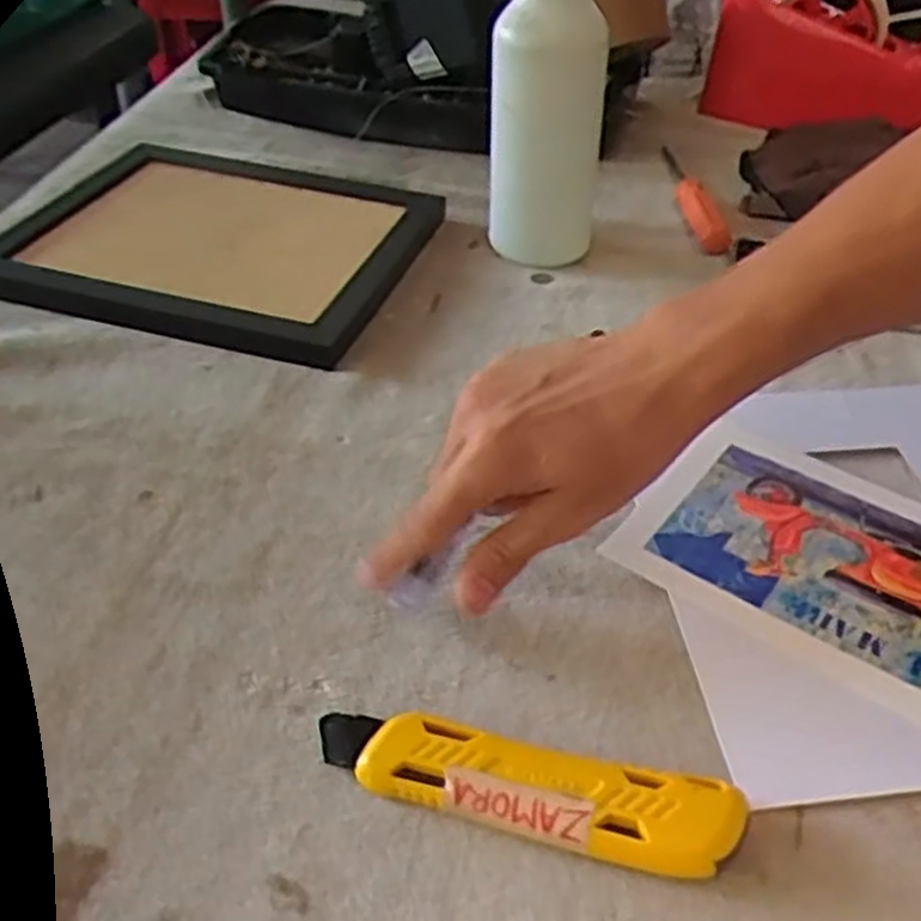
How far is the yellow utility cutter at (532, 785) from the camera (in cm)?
31.7
